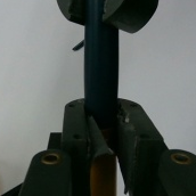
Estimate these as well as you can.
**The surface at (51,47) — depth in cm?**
Around 34.9 cm.

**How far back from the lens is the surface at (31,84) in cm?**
Around 33.1 cm.

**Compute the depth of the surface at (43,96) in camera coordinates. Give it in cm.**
Around 31.6 cm.

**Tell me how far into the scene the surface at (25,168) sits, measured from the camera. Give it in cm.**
Around 27.9 cm.

